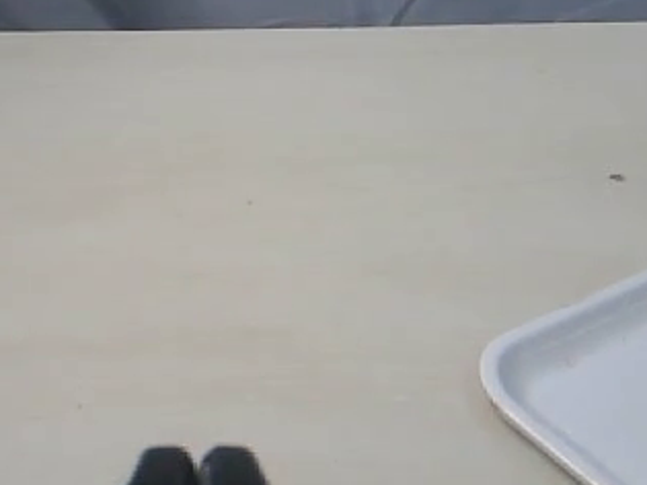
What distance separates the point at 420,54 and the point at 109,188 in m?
0.241

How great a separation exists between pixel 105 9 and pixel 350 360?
55.3 cm

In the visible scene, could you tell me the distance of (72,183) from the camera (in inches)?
19.60

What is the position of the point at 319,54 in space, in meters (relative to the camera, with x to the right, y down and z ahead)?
(-0.003, -0.118, 0.642)

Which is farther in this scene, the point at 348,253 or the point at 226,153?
the point at 226,153

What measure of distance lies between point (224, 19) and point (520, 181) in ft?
1.346

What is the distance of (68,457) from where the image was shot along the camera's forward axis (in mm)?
344

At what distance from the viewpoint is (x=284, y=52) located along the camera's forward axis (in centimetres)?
64.4

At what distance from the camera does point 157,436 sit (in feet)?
1.160

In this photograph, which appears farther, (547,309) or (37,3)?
(37,3)

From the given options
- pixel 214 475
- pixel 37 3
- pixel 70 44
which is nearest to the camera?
pixel 214 475

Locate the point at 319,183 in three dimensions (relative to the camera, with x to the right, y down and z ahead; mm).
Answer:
(-2, -29, 506)

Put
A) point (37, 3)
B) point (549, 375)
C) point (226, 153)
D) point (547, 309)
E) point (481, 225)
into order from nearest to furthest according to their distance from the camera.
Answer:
point (549, 375) → point (547, 309) → point (481, 225) → point (226, 153) → point (37, 3)

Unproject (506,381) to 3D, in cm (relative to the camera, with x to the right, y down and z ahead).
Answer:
(6.5, 5.0, 37.7)

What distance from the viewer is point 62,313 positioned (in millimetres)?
409

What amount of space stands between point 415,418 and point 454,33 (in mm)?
368

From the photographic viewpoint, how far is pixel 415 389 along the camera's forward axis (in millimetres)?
382

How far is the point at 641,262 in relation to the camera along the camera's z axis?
45.9 cm

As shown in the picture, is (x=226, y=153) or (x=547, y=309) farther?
(x=226, y=153)

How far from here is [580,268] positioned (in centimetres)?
45.4

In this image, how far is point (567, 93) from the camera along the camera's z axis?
60.3cm

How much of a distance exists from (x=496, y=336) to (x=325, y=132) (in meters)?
0.184
